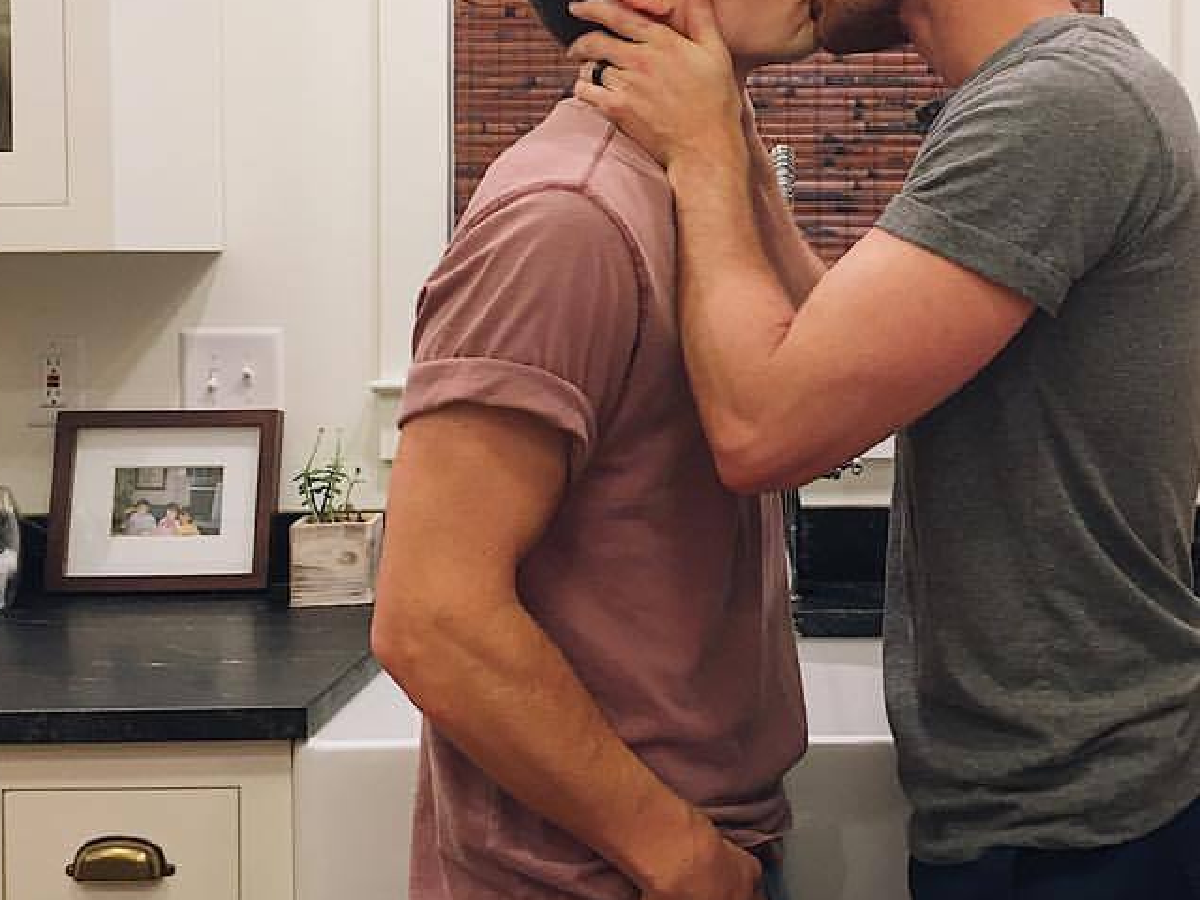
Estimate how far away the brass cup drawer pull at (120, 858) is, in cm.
159.4
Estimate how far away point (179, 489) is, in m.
2.236
